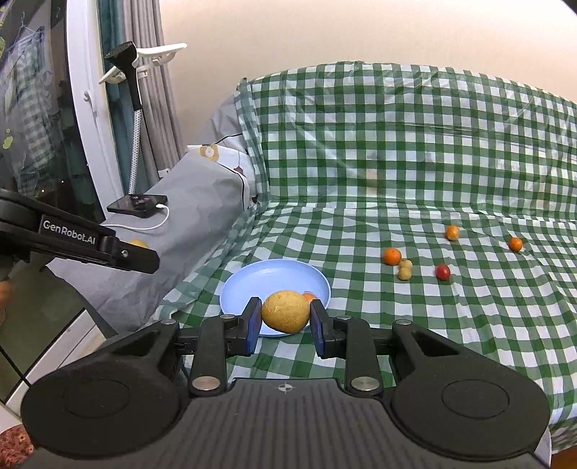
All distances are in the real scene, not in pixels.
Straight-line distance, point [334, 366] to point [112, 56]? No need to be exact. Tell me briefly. It comes to 1050 mm.
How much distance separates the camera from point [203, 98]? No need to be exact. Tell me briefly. 1028 mm or so.
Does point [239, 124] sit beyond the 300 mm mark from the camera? Yes.
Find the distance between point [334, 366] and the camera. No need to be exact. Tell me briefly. That's 362 mm.
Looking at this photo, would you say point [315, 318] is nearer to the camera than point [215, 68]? Yes.
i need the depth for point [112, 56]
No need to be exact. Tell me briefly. The camera is 595 mm from point [112, 56].
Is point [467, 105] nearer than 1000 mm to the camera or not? Yes.
